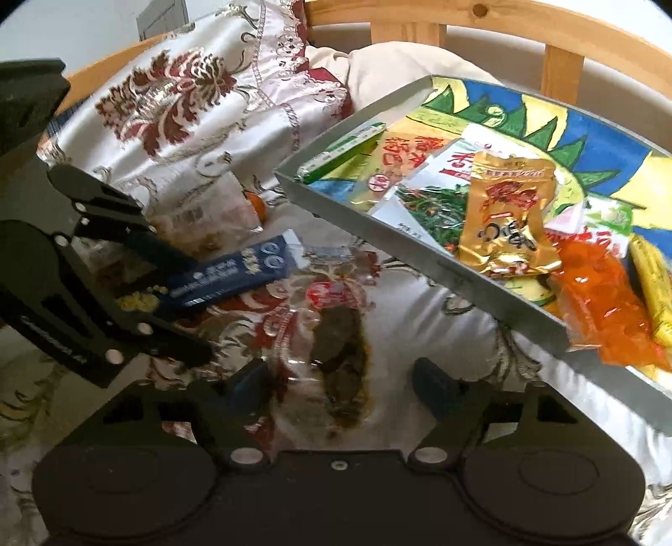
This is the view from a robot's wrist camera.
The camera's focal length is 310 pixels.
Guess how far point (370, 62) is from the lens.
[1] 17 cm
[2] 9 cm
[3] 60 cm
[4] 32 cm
[4] 32 cm
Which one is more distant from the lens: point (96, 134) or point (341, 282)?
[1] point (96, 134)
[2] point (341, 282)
[1] point (96, 134)
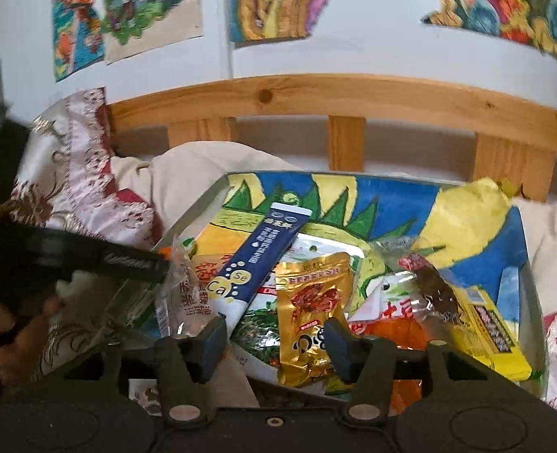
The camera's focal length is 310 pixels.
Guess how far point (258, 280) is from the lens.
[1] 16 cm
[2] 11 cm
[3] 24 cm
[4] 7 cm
[3] 24 cm
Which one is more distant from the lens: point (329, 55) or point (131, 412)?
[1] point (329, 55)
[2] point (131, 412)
[1] point (329, 55)
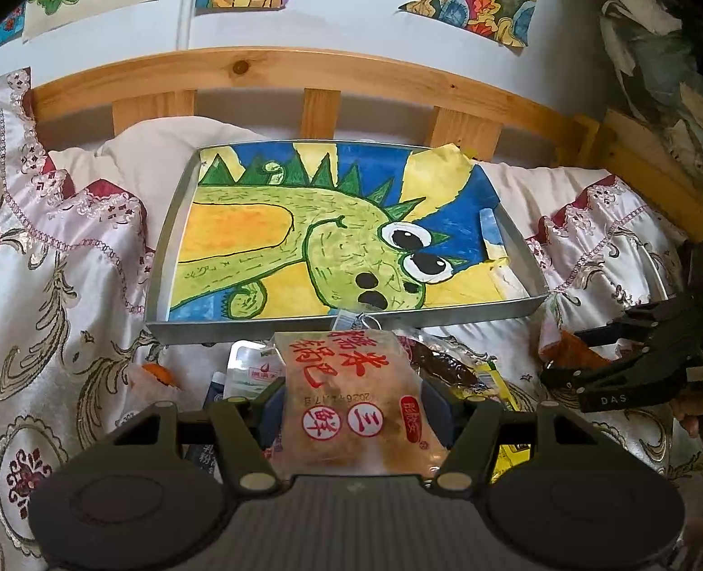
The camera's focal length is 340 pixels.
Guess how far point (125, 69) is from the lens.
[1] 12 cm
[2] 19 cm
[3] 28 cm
[3] 28 cm
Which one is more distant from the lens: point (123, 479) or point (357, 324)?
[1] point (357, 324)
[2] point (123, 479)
[1] point (357, 324)
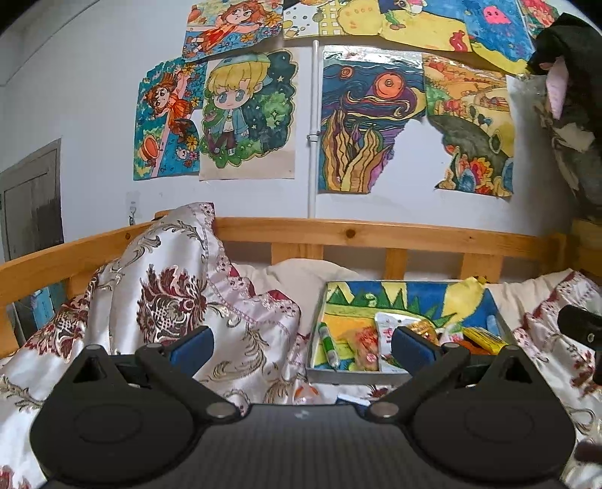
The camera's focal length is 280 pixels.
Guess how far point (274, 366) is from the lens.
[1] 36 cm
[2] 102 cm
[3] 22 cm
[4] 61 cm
[1] 36 cm
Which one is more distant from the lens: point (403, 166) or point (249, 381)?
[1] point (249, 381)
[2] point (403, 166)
[2] point (403, 166)
